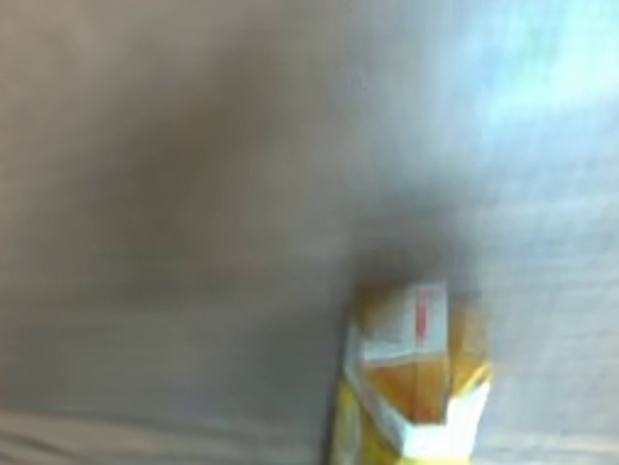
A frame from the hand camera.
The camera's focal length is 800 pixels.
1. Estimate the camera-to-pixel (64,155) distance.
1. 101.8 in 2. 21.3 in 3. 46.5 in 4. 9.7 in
4. 9.7 in
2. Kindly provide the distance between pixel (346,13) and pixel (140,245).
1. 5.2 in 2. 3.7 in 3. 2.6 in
2. 3.7 in
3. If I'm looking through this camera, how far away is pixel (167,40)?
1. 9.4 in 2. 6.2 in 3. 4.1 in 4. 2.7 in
1. 9.4 in
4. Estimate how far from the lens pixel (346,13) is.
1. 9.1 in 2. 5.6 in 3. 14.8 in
1. 9.1 in
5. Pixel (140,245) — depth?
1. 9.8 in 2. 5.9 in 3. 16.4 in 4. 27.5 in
1. 9.8 in
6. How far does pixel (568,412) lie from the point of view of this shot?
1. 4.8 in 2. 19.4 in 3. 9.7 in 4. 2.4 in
3. 9.7 in
